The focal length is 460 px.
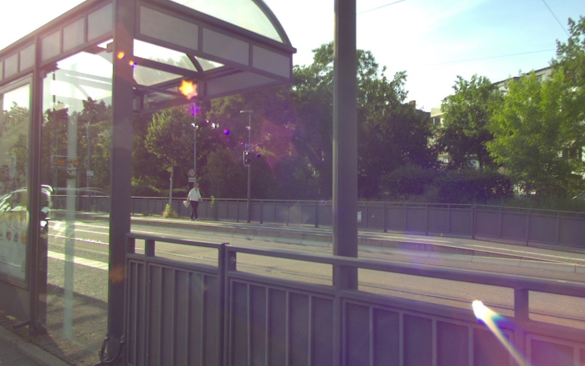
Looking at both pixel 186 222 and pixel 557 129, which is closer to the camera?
pixel 186 222

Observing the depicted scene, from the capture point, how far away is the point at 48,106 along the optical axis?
404 cm

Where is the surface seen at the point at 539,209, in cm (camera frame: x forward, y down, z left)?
(1206, 68, -644)

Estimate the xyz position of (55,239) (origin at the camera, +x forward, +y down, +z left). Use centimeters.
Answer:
(1502, 180, 778)

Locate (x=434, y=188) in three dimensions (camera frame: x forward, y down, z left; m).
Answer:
(27.34, 0.30, -8.40)

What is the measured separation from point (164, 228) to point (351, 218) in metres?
7.53

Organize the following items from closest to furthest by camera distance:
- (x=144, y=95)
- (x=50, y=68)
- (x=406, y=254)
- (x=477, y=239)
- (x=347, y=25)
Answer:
(x=347, y=25)
(x=50, y=68)
(x=144, y=95)
(x=406, y=254)
(x=477, y=239)

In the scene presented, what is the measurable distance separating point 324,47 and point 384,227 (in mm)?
13568

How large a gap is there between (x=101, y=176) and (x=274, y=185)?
103 feet

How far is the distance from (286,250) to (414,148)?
21307 millimetres

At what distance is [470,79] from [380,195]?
11362 mm

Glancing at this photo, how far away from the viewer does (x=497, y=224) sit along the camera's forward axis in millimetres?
12737

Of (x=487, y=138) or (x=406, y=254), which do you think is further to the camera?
(x=487, y=138)

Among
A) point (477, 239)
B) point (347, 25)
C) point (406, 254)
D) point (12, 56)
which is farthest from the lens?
point (477, 239)

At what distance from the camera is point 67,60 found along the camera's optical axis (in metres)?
3.52

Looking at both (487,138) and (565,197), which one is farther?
(487,138)

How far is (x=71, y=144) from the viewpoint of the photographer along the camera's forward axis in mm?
3449

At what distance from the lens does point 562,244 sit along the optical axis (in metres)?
11.7

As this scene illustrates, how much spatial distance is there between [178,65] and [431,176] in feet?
80.3

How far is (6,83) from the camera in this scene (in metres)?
4.39

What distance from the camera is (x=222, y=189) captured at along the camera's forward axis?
31.5m

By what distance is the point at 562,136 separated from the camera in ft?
77.8

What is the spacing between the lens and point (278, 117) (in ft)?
94.9
